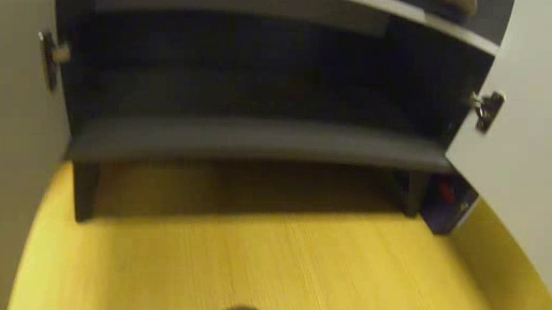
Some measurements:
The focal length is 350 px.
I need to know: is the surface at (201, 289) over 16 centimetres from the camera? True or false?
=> true
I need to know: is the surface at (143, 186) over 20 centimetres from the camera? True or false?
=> true
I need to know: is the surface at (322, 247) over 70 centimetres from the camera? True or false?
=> false
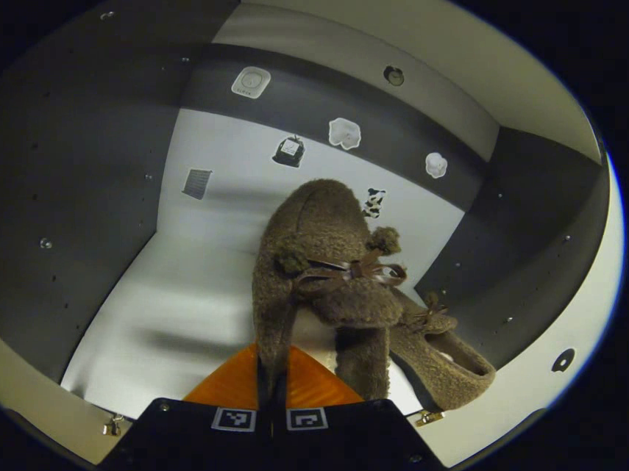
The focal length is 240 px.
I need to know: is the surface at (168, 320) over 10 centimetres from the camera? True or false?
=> true
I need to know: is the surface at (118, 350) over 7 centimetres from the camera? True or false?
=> true
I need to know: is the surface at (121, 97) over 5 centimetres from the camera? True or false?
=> true
